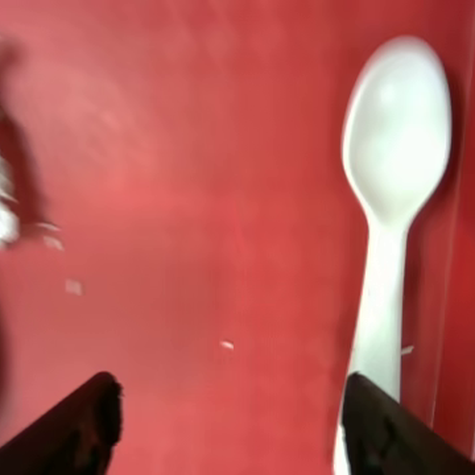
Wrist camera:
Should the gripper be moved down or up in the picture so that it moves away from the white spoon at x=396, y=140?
down
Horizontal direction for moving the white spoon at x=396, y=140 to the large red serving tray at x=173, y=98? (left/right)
left
